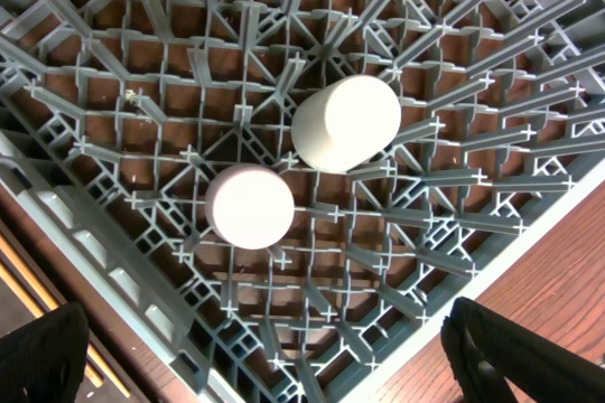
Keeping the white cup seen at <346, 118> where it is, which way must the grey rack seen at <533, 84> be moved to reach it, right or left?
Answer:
Left
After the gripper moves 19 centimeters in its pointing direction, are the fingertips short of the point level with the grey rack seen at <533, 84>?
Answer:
Yes
